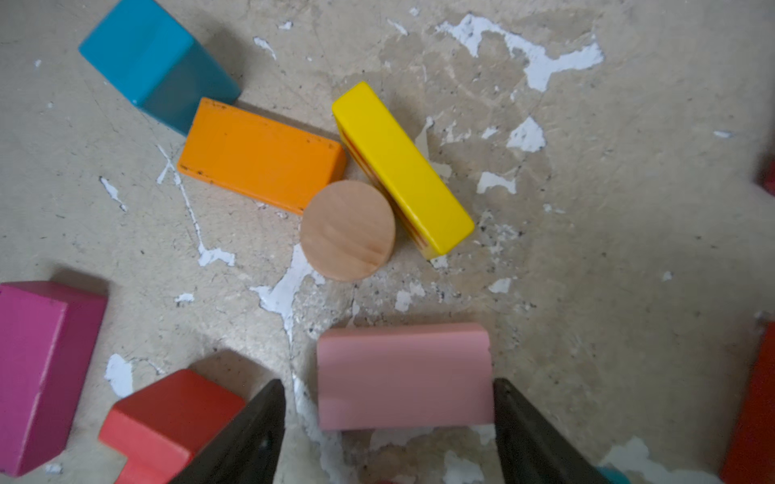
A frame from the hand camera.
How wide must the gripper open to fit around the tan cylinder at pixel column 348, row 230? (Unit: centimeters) 3.0 centimeters
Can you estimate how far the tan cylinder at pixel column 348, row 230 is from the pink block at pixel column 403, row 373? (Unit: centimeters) 5.0 centimeters
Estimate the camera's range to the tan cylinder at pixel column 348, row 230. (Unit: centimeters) 8.6 centimeters
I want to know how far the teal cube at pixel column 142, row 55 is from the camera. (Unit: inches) 3.6 inches
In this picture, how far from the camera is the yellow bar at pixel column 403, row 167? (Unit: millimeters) 88 millimeters
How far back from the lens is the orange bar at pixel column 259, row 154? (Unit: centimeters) 10.3 centimeters
